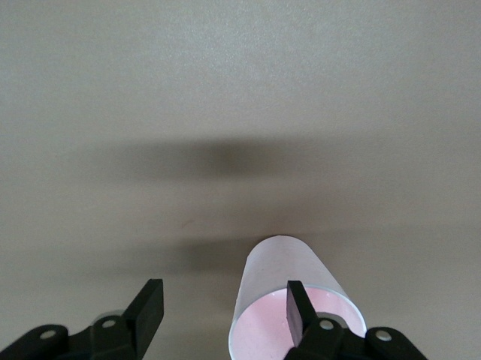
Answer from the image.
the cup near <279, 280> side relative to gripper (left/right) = right
